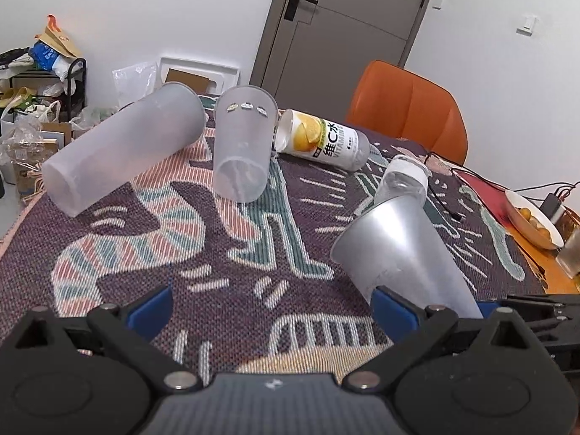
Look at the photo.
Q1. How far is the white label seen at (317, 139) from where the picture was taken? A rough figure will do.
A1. approx. 15 inches

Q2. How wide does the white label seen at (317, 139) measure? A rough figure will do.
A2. approx. 2 inches

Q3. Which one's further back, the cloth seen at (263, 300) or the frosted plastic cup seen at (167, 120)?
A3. the frosted plastic cup

